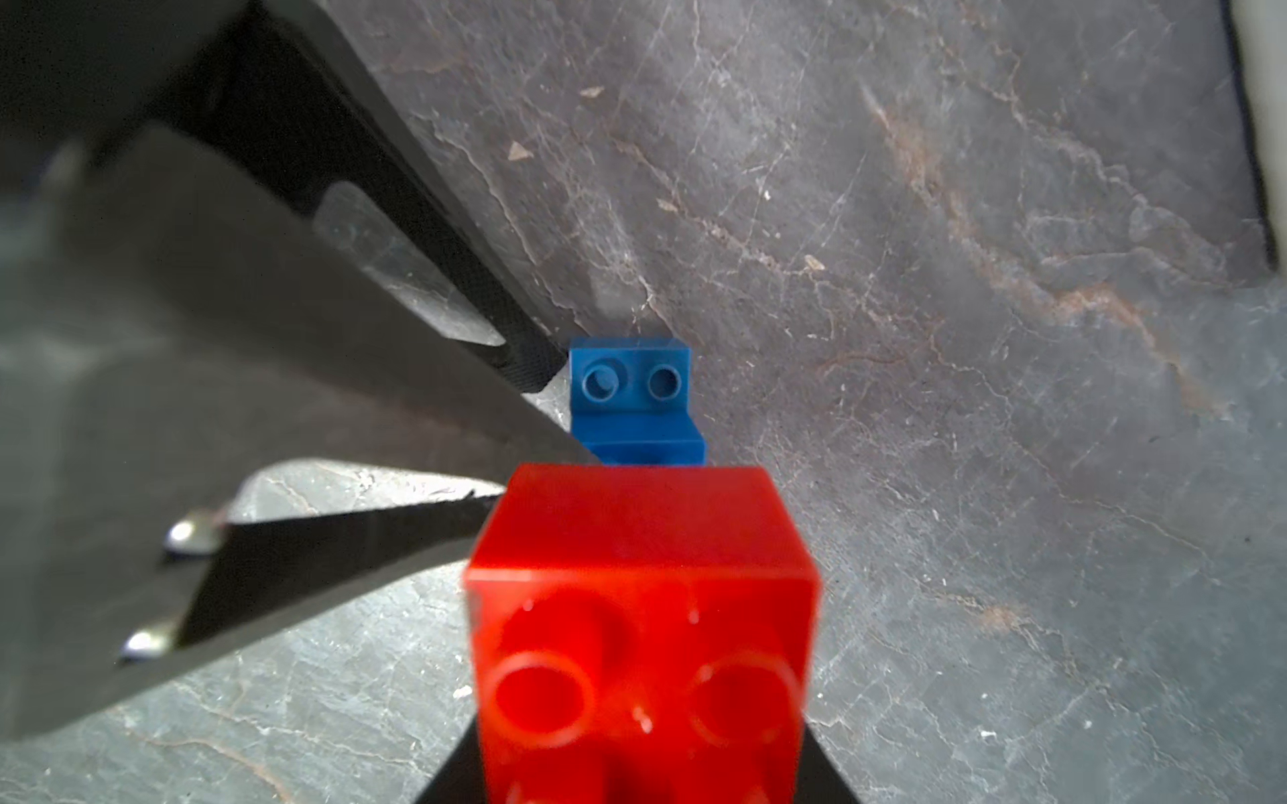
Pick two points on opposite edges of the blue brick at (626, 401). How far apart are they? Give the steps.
Real span ≈ 3.2 cm
Opposite edges: (571, 402), (689, 401)
Span in the image = √((689 - 571)² + (402 - 401)²) = 118 px
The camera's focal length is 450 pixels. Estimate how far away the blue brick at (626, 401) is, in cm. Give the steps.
Distance from the camera = focal length · real span / span in the image = 450 · 3.2 / 118 = 12.2 cm
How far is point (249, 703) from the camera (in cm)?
14.9
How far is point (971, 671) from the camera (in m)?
0.18
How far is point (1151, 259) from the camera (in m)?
0.15
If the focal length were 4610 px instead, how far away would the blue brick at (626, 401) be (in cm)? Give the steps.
Distance from the camera = focal length · real span / span in the image = 4610 · 3.2 / 118 = 125.0 cm
